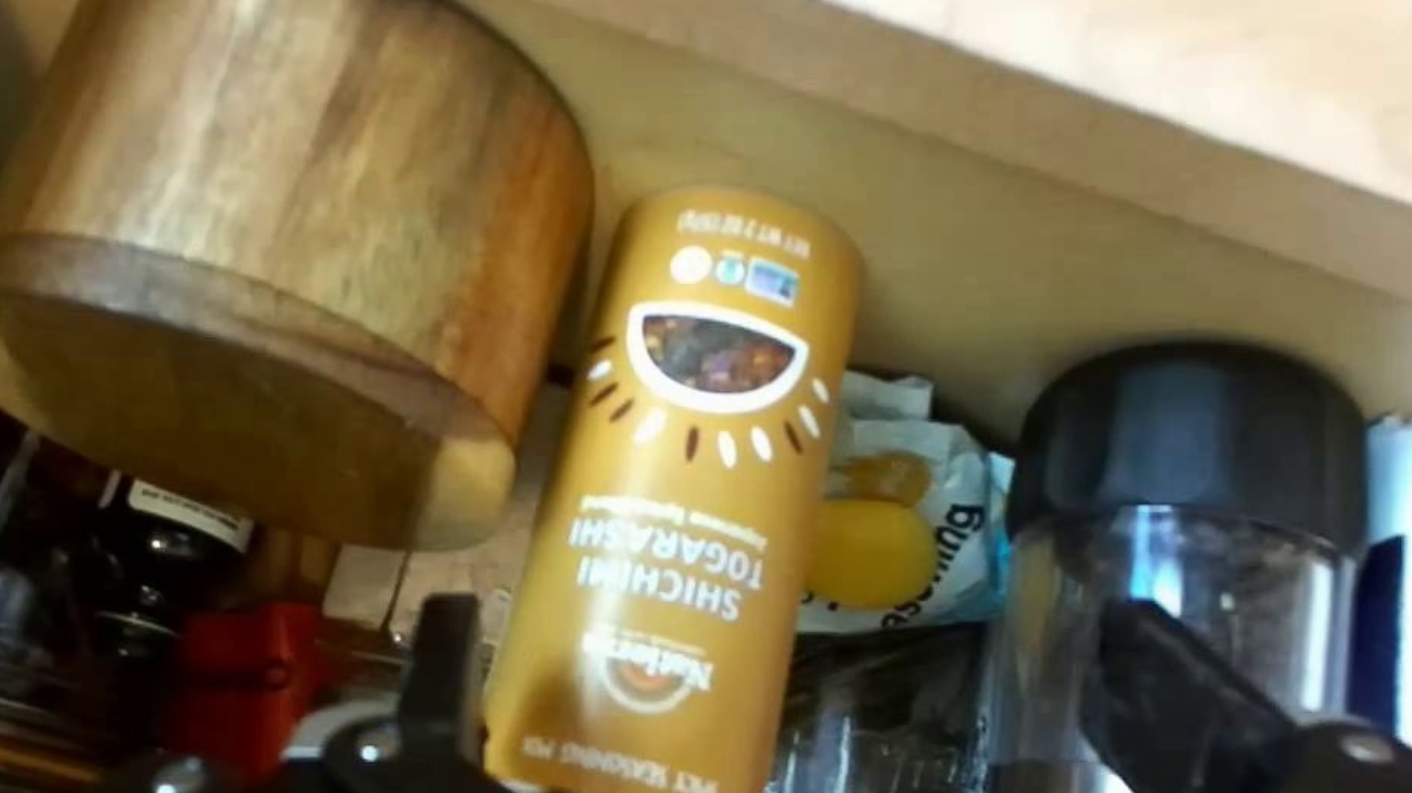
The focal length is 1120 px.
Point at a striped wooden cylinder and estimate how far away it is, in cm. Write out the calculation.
Location: (281, 220)
Endpoints: (22, 143), (555, 329)
Apparent size = sqrt((555 - 22)^2 + (329 - 143)^2) = 565 px
True size ≈ 8.5 cm
Depth = focal length * true size / apparent size = 1120 * 8.5 / 565 = 16.8 cm
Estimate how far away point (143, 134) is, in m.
0.157
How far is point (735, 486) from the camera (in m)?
0.184
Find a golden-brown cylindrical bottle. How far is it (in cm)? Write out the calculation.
Location: (680, 497)
Endpoints: (548, 489), (815, 548)
Apparent size = sqrt((815 - 548)^2 + (548 - 489)^2) = 273 px
True size ≈ 4.7 cm
Depth = focal length * true size / apparent size = 1120 * 4.7 / 273 = 19.3 cm
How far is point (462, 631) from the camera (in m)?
0.143
